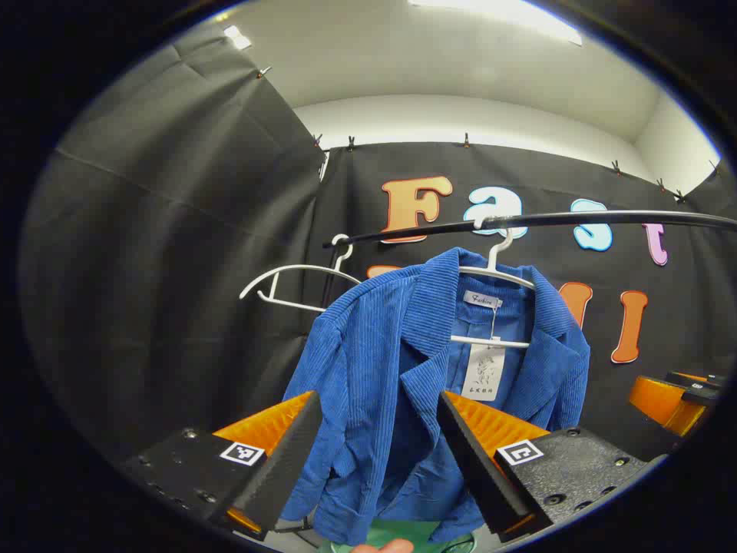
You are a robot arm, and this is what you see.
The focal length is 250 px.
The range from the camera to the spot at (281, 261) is 89.9cm.
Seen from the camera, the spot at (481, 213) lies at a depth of 79.8cm.
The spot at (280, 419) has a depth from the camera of 10.0cm.
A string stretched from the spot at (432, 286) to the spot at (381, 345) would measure 9.2cm.
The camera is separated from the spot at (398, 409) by 22.8cm.
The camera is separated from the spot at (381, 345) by 24.8cm.
